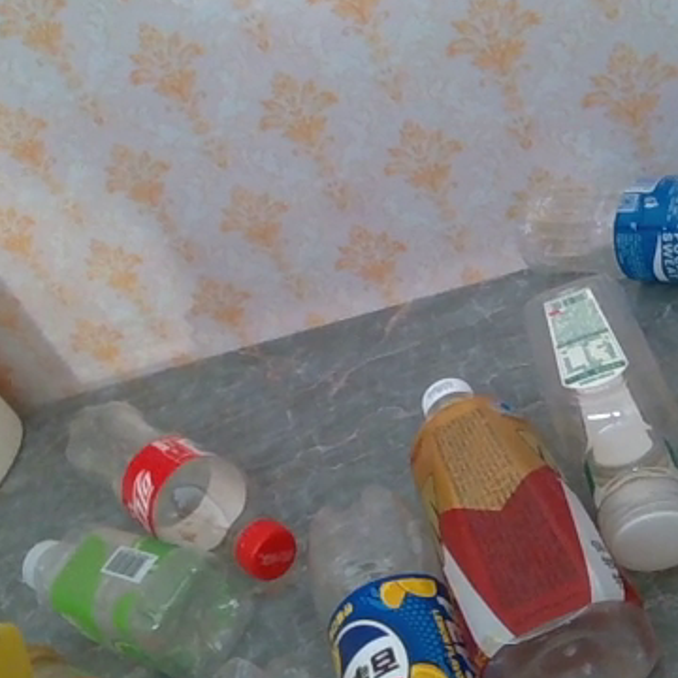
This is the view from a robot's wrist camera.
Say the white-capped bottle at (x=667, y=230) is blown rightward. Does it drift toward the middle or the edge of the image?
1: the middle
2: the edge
2
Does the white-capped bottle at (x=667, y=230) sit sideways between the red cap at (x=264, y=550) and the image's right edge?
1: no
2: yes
2
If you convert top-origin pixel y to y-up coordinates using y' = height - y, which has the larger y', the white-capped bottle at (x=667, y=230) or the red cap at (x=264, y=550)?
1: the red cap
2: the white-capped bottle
2
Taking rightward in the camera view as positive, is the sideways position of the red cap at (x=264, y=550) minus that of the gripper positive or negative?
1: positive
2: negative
2
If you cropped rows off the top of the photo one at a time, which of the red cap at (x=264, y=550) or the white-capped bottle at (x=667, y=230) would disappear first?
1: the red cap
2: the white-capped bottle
2
